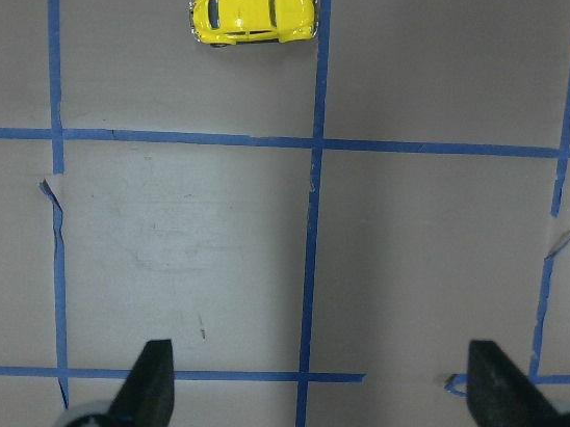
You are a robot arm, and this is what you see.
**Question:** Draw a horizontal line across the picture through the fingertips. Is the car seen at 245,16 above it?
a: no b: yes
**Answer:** b

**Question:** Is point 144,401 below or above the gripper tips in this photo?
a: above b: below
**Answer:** b

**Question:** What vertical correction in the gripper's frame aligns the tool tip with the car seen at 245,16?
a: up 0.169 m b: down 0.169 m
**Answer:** a

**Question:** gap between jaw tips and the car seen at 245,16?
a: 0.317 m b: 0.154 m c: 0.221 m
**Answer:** a

